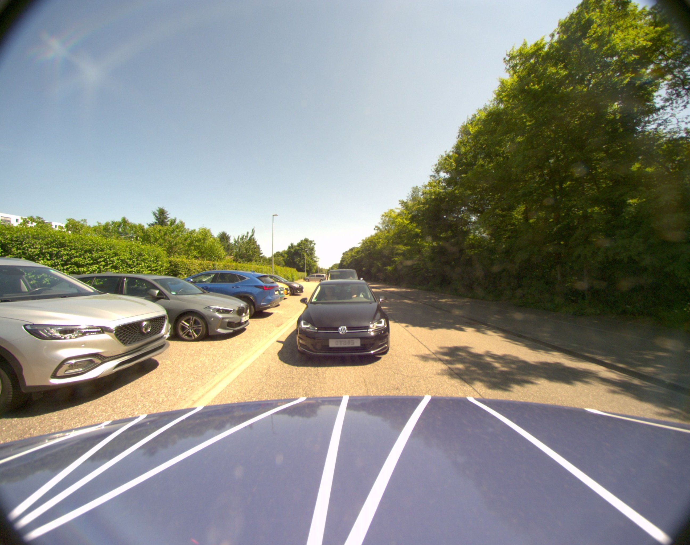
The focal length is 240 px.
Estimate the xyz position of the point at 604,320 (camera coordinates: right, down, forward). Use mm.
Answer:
(9228, 1607, 8658)

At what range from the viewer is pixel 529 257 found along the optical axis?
1172cm

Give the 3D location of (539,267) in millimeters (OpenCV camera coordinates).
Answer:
(10633, -421, 13361)

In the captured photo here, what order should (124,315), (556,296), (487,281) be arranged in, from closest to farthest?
(124,315), (556,296), (487,281)

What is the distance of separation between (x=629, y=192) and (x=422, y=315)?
25.4ft

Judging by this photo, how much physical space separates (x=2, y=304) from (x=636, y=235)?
14400mm

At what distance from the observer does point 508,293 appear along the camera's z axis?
14583 mm

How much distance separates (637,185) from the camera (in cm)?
834

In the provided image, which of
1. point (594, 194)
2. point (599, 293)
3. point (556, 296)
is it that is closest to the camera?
point (594, 194)

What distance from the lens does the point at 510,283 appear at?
15041 mm

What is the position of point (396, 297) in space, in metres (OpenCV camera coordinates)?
(3.92, 1.76, 19.01)

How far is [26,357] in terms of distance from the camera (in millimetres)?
2379

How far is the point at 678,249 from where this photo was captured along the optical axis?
21.0ft

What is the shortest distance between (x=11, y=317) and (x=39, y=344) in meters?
0.83

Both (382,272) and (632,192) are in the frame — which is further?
(382,272)

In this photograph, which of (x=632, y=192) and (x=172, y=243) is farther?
(x=172, y=243)

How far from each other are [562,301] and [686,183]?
19.2 feet

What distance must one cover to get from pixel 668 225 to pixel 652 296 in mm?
3975

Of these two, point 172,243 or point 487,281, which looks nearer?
point 172,243

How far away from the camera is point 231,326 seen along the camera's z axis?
5.63 m

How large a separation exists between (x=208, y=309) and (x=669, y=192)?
1306 centimetres

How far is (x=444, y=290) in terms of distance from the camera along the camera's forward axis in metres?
22.1

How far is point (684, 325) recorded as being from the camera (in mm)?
6736
